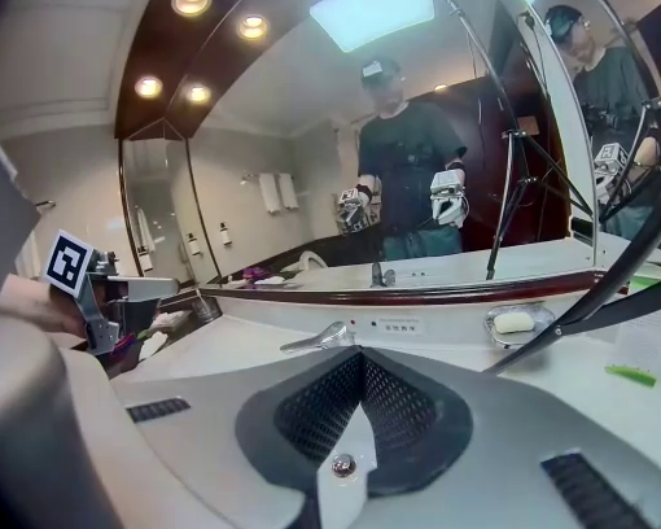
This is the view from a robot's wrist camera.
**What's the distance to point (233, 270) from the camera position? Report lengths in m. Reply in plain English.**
From the viewpoint of this photo, point (233, 270) is 1.5 meters away.

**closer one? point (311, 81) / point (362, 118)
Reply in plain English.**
Out of point (311, 81) and point (362, 118), closest to the camera is point (311, 81).

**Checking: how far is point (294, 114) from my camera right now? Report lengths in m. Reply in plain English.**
Point (294, 114) is at a depth of 1.6 meters.

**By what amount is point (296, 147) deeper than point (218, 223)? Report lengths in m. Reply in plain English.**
Seen from the camera, point (296, 147) lies further off than point (218, 223) by about 0.5 meters.

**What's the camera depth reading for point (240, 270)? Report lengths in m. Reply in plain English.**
Point (240, 270) lies at roughly 1.6 meters from the camera.

